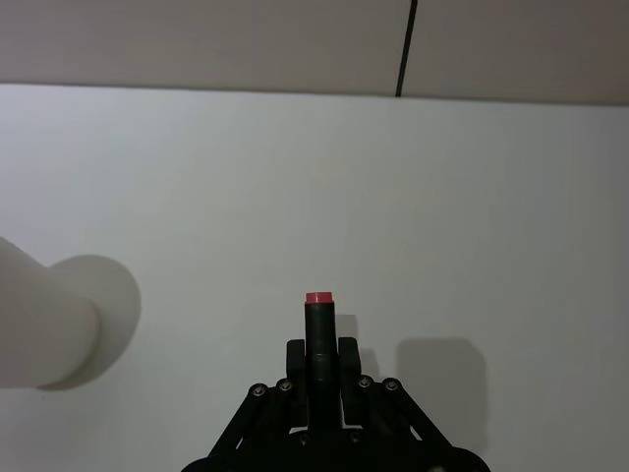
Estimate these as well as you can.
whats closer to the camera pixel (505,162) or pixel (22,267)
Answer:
Pixel (22,267) is closer to the camera.
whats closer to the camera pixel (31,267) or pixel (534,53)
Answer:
Pixel (31,267) is closer to the camera.
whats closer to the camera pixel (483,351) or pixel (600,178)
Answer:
Pixel (483,351) is closer to the camera.
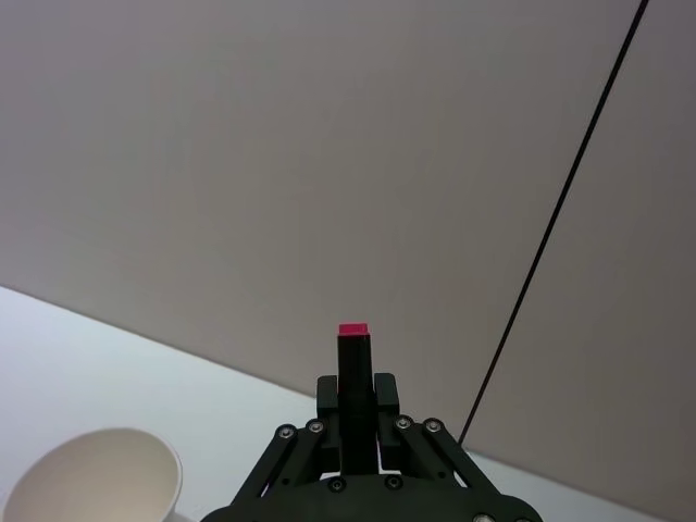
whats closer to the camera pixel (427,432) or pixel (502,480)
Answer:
Pixel (427,432) is closer to the camera.
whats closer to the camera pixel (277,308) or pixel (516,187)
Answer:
Pixel (516,187) is closer to the camera.
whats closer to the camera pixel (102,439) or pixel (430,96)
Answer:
Pixel (102,439) is closer to the camera.
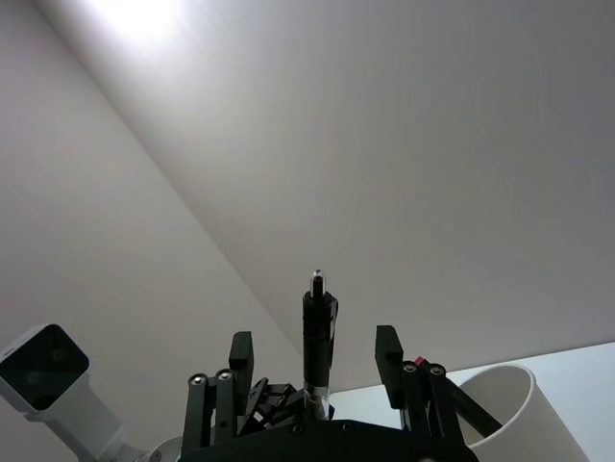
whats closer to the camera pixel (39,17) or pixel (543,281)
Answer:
Pixel (543,281) is closer to the camera.
